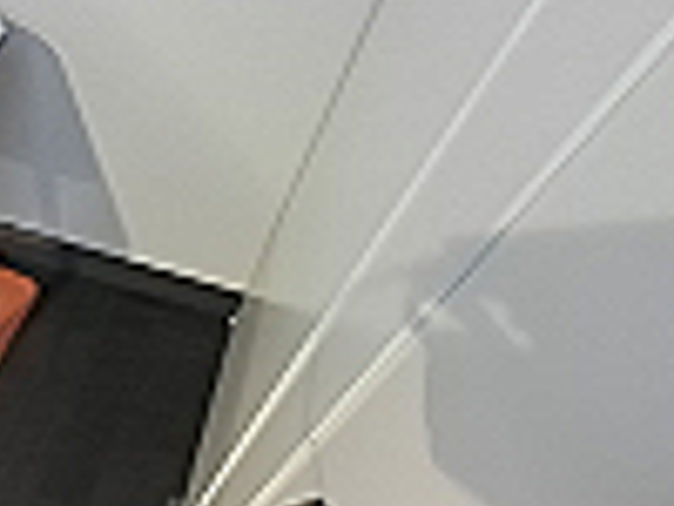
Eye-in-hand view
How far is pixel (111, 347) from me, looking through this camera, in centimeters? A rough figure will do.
136 centimeters.
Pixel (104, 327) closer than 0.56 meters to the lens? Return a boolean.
False
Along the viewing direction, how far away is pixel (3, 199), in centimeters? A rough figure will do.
128 centimeters.
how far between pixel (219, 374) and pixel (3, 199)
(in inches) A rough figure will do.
22 inches.
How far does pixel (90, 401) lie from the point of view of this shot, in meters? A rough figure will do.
1.26 meters.
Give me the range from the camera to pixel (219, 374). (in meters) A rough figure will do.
1.41 meters.
